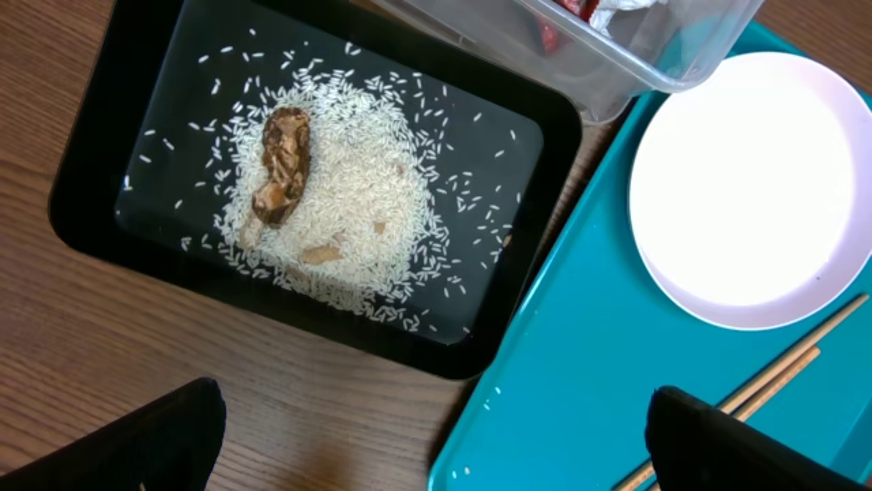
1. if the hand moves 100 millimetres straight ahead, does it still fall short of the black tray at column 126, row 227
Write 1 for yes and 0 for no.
1
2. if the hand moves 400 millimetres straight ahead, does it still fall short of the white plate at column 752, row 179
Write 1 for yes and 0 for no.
0
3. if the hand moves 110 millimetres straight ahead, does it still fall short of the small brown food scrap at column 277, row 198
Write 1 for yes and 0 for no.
1
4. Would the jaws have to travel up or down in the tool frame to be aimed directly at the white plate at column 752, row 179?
down
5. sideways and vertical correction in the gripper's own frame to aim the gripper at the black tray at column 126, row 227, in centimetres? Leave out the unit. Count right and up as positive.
[-20.1, -4.2]
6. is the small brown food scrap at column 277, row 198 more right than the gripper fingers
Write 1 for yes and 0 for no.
0
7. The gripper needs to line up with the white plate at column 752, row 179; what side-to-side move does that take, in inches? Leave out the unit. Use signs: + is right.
8.8
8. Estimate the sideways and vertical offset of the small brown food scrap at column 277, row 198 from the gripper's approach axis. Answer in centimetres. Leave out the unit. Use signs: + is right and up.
[-9.7, -2.1]
